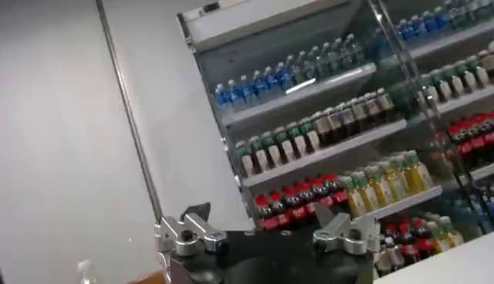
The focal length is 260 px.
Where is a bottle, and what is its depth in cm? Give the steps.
Position in the image: (244, 153)
Opposite edges: (238, 141), (253, 173)
Span in pixels = sqrt((253 - 238)^2 + (173 - 141)^2) = 35 px
True span ≈ 18.3 cm
Depth = focal length * true span / span in pixels = 260 * 18.3 / 35 = 135.9 cm
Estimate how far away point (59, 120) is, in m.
1.921
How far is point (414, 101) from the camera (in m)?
1.215
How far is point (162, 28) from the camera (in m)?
2.039
